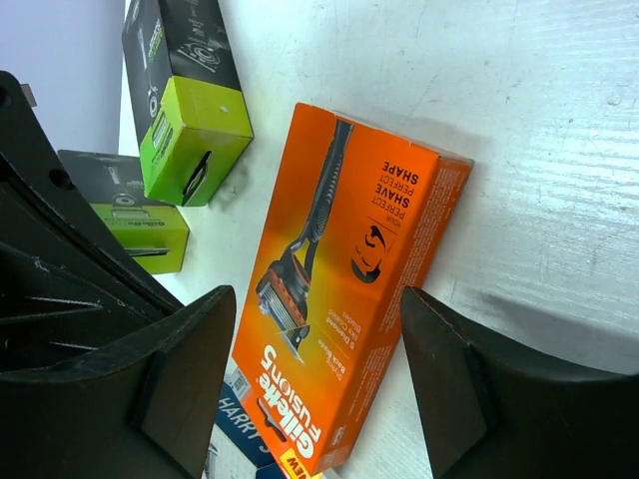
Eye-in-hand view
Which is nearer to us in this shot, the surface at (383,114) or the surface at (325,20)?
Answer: the surface at (383,114)
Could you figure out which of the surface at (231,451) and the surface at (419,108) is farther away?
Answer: the surface at (231,451)
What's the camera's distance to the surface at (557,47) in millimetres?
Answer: 136 mm
